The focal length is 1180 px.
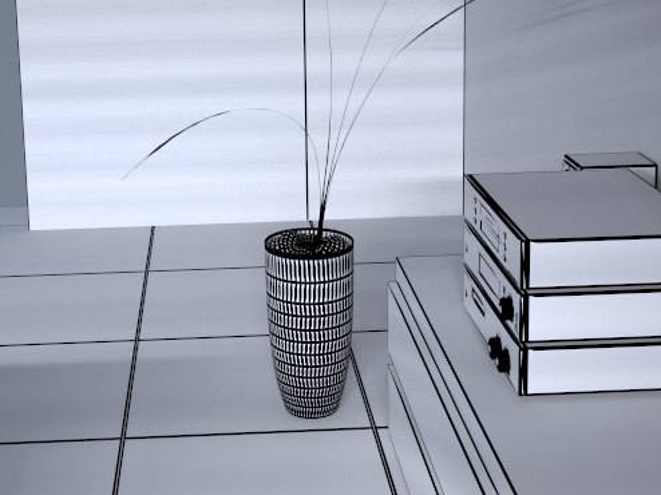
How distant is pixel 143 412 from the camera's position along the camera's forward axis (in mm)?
3010

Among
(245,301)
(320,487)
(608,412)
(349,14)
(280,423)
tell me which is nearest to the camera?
(608,412)

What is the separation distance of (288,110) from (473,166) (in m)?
0.72

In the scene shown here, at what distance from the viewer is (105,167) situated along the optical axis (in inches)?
174

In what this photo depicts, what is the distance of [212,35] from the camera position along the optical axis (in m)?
4.31

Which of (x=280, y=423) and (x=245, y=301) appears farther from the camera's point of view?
(x=245, y=301)

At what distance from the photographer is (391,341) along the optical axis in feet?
8.90

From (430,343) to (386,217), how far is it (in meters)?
2.27

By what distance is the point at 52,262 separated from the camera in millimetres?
4110

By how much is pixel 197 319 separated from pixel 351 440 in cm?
89

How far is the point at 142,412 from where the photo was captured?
119 inches

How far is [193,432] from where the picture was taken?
2.91m

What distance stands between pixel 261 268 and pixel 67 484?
4.88ft

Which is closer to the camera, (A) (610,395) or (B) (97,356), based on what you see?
(A) (610,395)

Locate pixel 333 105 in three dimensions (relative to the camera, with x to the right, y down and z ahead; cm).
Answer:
(1, -54, 444)

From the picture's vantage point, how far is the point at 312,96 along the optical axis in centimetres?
443

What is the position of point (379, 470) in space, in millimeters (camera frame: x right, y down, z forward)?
(106, 492, 2745)

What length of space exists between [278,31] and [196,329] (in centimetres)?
133

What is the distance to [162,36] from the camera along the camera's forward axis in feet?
14.1

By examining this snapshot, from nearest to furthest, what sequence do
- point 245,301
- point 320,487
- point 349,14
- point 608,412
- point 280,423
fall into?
point 608,412 < point 320,487 < point 280,423 < point 245,301 < point 349,14

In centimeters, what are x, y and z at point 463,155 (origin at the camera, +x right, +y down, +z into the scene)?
(51, -35, 456)

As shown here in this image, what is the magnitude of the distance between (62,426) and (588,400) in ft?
4.67

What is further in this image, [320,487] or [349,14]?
[349,14]
